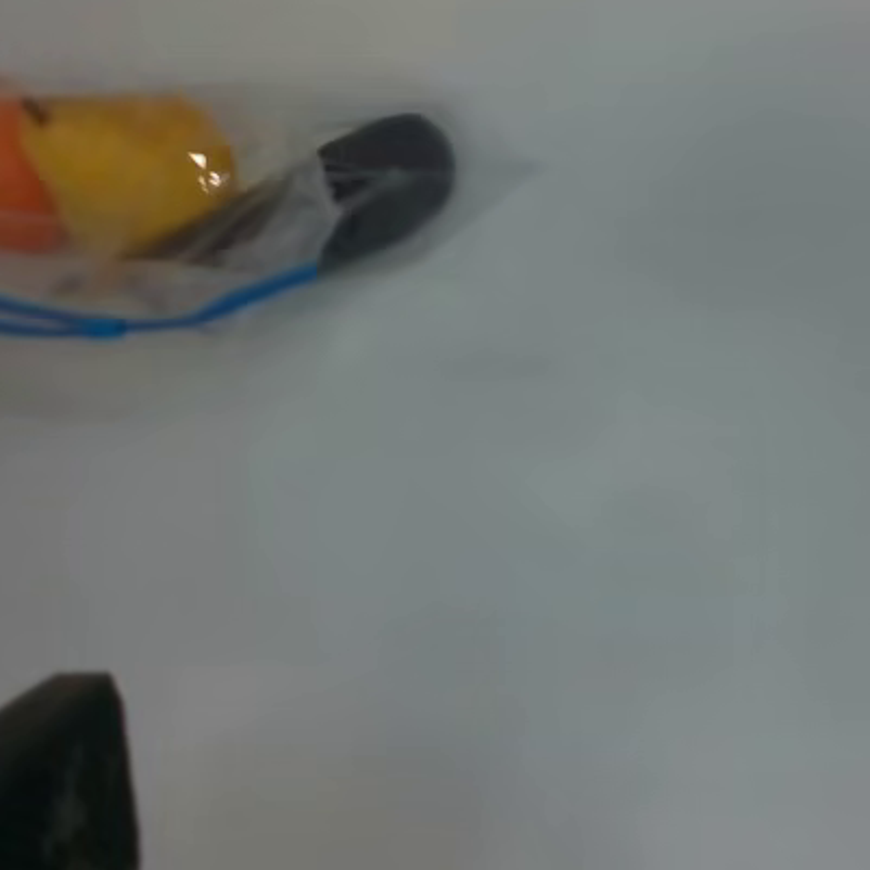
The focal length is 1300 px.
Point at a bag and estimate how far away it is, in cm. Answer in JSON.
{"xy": [185, 196], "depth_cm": 50.0}
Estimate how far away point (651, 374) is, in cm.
44.7
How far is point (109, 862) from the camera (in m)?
0.11
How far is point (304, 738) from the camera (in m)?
0.43
